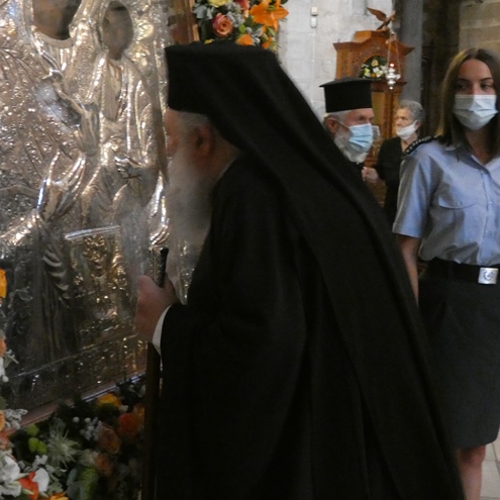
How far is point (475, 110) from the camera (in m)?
2.830
